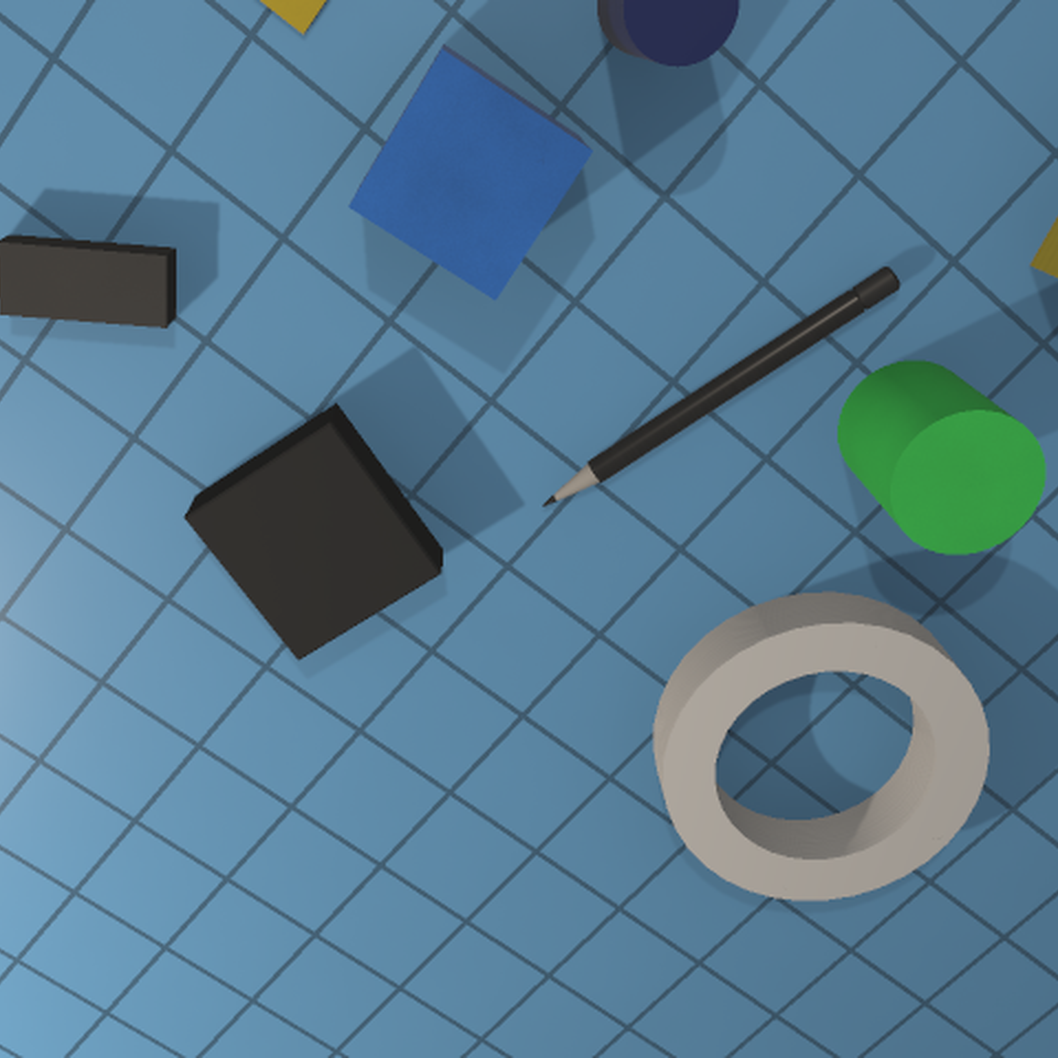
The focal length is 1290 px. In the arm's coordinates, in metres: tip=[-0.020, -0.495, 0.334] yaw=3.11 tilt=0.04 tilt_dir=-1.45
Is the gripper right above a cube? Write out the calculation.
Cube: at (470, 173)
Spot straight below the gripper: (456, 218)
Error right in the image ≈ 0.005 m
Error up in the image ≈ 0.012 m
Image right, in the arm's axes = (cos(yaw), sin(yaw)) = (cos(3.11), sin(3.11)) = (-1.000, 0.032)
Image up, in the arm's axes = (-sin(yaw), cos(yaw)) = (-0.032, -1.000)
Move = error right · image right + error up · image up = 0.005 · (-1.000, 0.032) + 0.012 · (-0.032, -1.000) = (-0.005, -0.012) m
New position = tip + move = (-0.020, -0.495) + (-0.005, -0.012) = (-0.025, -0.507) m
Distance to move = √((-0.005)² + (-0.012)²) = 0.013 m
Lined up (within 0.02 m)? 0.013 < 0.02, so yes
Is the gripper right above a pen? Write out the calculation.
Pen: at (732, 382)
Spot straight below the gripper: (456, 218)
Error right in the image ≈ 0.087 m
Error up in the image ≈ -0.058 m
Image right, in the arm's axes = (cos(yaw), sin(yaw)) = (cos(3.11), sin(3.11)) = (-1.000, 0.032)
Image up, in the arm's axes = (-sin(yaw), cos(yaw)) = (-0.032, -1.000)
Move = error right · image right + error up · image up = 0.087 · (-1.000, 0.032) + (-0.058) · (-0.032, -1.000) = (-0.085, 0.061) m
New position = tip + move = (-0.020, -0.495) + (-0.085, 0.061) = (-0.105, -0.434) m
Distance to move = √((-0.085)² + 0.061²) = 0.105 m
Lined up (within 0.02 m)? 0.105 ≥ 0.02, so no
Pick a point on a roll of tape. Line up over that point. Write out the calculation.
Roll of tape: at (851, 834)
Spot straight below the gripper: (456, 218)
Error right in the image ≈ 0.140 m
Error up in the image ≈ -0.227 m
Image right, in the arm's axes = (cos(yaw), sin(yaw)) = (cos(3.11), sin(3.11)) = (-1.000, 0.032)
Image up, in the arm's axes = (-sin(yaw), cos(yaw)) = (-0.032, -1.000)
Move = error right · image right + error up · image up = 0.140 · (-1.000, 0.032) + (-0.227) · (-0.032, -1.000) = (-0.133, 0.231) m
New position = tip + move = (-0.020, -0.495) + (-0.133, 0.231) = (-0.153, -0.264) m
Distance to move = √((-0.133)² + 0.231²) = 0.267 m
Lined up already (within 0.02 m)? 0.267 ≥ 0.02, so no
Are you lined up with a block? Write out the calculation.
Block: at (87, 281)
Spot straight below the gripper: (456, 218)
Error right in the image ≈ -0.112 m
Error up in the image ≈ -0.022 m
Image right, in the arm's axes = (cos(yaw), sin(yaw)) = (cos(3.11), sin(3.11)) = (-1.000, 0.032)
Image up, in the arm's axes = (-sin(yaw), cos(yaw)) = (-0.032, -1.000)
Move = error right · image right + error up · image up = -0.112 · (-1.000, 0.032) + (-0.022) · (-0.032, -1.000) = (0.113, 0.018) m
New position = tip + move = (-0.020, -0.495) + (0.113, 0.018) = (0.093, -0.477) m
Distance to move = √(0.113² + 0.018²) = 0.114 m
Lined up (within 0.02 m)? 0.114 ≥ 0.02, so no
